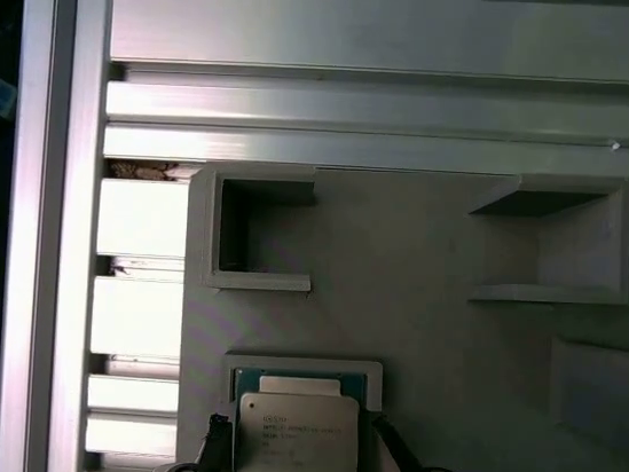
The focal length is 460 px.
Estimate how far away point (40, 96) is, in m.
0.183
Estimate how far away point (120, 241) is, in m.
0.183
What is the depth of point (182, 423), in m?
0.173
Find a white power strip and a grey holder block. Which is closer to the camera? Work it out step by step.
White power strip: pixel (0, 100), depth ≈ 103.5 cm
Grey holder block: pixel (575, 217), depth ≈ 14.9 cm
Depths: 14.9 < 103.5
Closer: grey holder block
